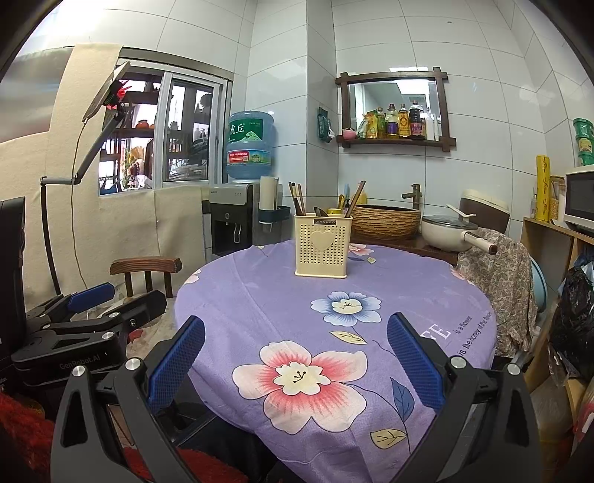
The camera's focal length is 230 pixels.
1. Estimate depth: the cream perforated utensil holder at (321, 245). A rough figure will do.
22 inches.
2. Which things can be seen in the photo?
A table with a floral cloth, a utensil holder, a woven basket, a white pan, a water dispenser with a blue bottle, a mirror with a shelf of bottles, a window and robot grippers.
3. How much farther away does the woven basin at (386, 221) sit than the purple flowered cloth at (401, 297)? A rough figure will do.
21 inches.
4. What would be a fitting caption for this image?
Robot grippers at a flower-covered kitchen table
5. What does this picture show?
A tiled kitchen or dining area with robot grippers reaching toward a table covered in a purple floral cloth, on which a cream utensil holder stands.
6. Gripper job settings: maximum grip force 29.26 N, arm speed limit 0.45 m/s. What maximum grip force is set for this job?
29.26 N
